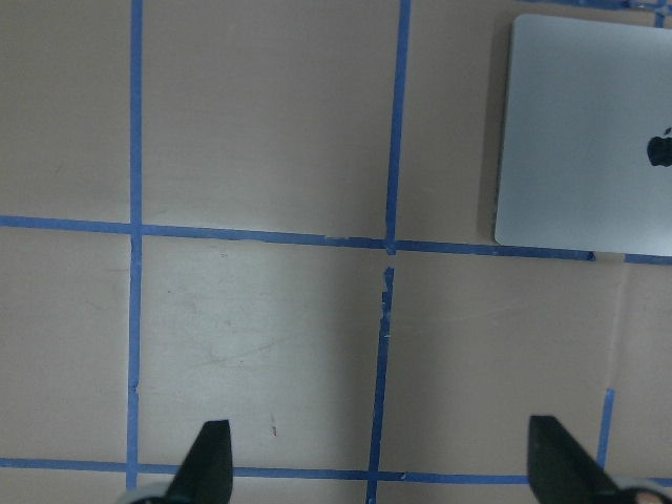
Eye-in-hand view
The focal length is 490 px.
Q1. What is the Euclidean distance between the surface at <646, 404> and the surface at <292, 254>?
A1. 40.0 cm

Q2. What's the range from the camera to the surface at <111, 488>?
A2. 48.8 cm

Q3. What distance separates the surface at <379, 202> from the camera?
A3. 46.7 cm

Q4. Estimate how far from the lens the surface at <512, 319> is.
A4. 48.8 cm

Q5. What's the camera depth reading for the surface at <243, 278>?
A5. 46.9 cm

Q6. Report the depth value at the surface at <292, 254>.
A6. 46.8 cm

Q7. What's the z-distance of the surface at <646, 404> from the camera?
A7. 50.6 cm

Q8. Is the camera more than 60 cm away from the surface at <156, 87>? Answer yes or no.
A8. no

